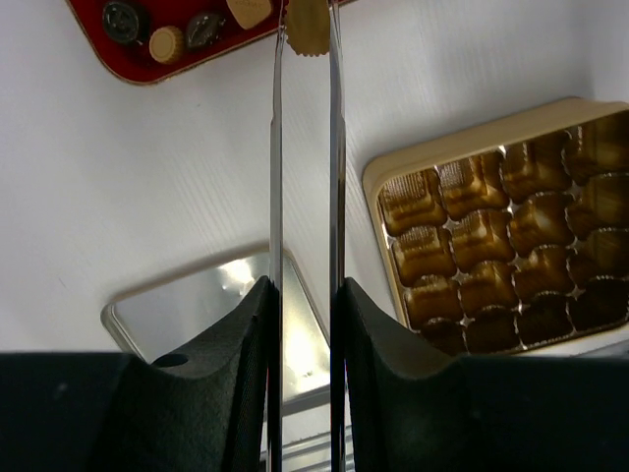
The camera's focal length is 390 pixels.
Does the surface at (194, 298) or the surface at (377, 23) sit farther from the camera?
surface at (194, 298)
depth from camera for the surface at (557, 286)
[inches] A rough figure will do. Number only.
12
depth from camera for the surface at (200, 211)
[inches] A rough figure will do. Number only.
12
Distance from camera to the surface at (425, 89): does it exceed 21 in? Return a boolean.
false
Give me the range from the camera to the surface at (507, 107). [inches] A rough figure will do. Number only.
11
